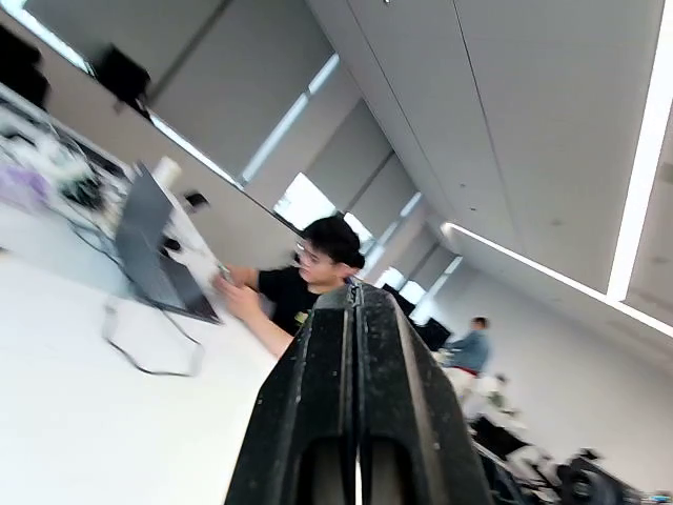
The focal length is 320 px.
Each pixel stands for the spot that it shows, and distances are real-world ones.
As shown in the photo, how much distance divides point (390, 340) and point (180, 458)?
541 mm

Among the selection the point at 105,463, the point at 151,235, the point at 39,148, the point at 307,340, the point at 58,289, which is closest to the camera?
the point at 307,340

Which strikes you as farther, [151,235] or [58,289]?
[151,235]

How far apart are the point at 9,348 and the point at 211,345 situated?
1.287 ft

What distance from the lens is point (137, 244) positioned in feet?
2.538

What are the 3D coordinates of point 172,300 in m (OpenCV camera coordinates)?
(-0.450, 0.069, 0.823)

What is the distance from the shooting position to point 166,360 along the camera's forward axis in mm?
630

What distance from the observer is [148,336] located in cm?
65.5

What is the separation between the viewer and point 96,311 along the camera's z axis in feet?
1.992

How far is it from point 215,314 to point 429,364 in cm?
95.6

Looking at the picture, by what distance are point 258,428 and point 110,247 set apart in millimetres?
997

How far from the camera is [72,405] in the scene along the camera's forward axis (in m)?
0.420

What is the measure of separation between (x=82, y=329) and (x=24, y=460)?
264 mm

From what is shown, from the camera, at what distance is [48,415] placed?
1.275ft

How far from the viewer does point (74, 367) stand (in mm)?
473

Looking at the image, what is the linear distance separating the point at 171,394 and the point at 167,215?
37.2 cm

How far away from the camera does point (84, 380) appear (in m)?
0.467

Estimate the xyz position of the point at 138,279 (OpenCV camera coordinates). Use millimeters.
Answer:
(-485, 13, 742)

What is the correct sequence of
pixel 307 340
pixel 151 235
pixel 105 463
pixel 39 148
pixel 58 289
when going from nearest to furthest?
1. pixel 307 340
2. pixel 105 463
3. pixel 58 289
4. pixel 151 235
5. pixel 39 148

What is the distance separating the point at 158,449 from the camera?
1.493 feet

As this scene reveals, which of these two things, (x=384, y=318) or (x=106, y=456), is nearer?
(x=384, y=318)

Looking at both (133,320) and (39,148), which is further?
(39,148)

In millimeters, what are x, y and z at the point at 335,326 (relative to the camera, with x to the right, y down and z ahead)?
(-3, 12, 69)
